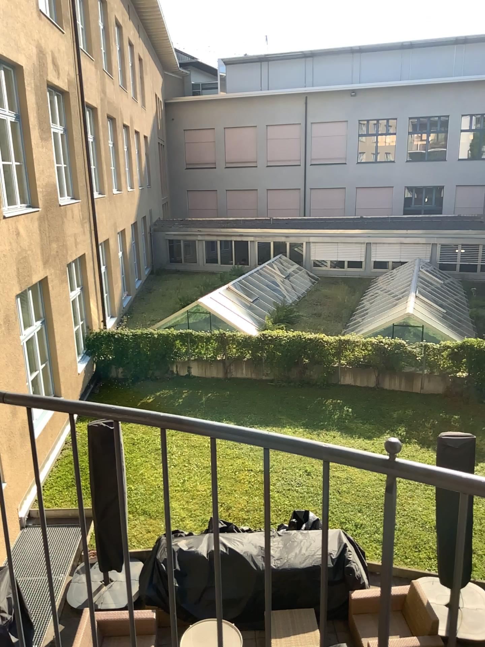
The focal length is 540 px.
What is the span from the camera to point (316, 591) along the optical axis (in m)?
1.14

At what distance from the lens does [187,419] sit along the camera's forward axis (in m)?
1.18

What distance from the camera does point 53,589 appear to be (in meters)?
1.44

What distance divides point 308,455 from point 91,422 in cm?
55

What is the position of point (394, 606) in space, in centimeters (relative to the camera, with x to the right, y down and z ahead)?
(30, 56, 106)

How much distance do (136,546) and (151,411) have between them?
0.36 m

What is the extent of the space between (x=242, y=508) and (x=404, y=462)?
0.42 metres

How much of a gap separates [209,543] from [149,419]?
1.06ft

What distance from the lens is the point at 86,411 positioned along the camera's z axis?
128cm

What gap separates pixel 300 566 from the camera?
1160 millimetres

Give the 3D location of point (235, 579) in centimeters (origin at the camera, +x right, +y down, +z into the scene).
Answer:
(-2, 59, 123)

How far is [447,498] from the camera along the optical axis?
0.94 metres

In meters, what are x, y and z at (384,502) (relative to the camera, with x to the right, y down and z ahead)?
(0.27, 0.34, 1.02)

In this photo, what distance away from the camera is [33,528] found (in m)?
1.48

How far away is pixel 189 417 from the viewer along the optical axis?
121cm

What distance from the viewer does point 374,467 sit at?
102 centimetres
